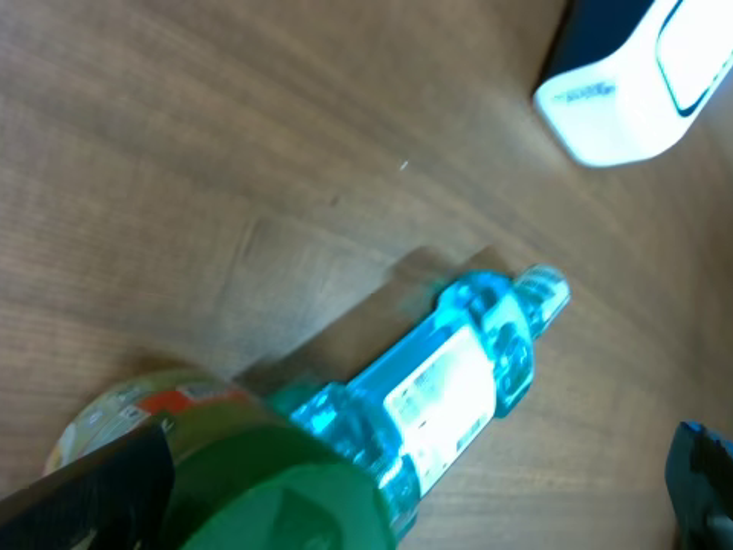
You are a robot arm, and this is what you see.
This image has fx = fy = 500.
| the blue mouthwash bottle at pixel 400,420 separation from fingertips | 11 centimeters. |
